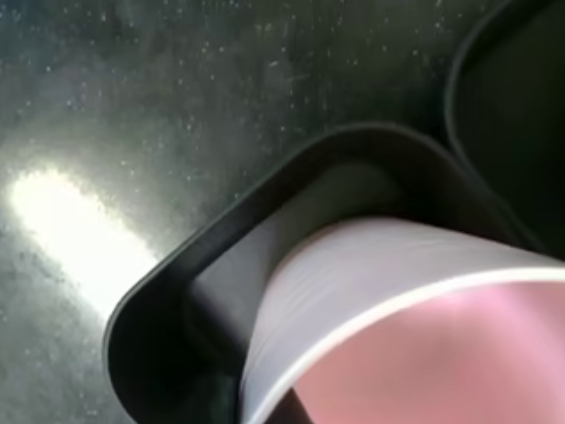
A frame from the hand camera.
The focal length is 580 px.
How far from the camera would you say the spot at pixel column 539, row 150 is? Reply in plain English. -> The spot at pixel column 539, row 150 appears at a camera distance of 15.9 centimetres.
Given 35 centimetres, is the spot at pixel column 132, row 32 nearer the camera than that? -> Yes.
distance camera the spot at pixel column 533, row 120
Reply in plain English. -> The range from the camera to the spot at pixel column 533, row 120 is 15.8 centimetres.
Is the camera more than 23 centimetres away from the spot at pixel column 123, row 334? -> No.
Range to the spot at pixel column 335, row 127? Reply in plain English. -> The spot at pixel column 335, row 127 has a depth from the camera of 15.8 centimetres.
